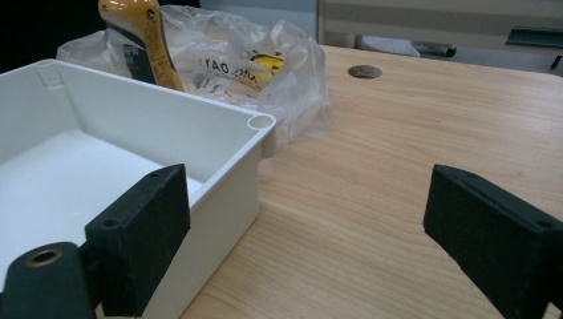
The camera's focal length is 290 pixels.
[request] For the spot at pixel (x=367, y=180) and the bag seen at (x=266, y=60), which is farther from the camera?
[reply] The bag seen at (x=266, y=60)
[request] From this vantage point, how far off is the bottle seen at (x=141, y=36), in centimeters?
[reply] 30.8 cm
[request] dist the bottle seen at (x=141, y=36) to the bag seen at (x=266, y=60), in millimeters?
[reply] 146 mm
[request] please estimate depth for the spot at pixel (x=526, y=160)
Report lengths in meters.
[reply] 0.265 m
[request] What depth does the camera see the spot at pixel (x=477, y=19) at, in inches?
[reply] 45.2 in
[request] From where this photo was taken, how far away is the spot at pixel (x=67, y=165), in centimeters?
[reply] 29.1 cm
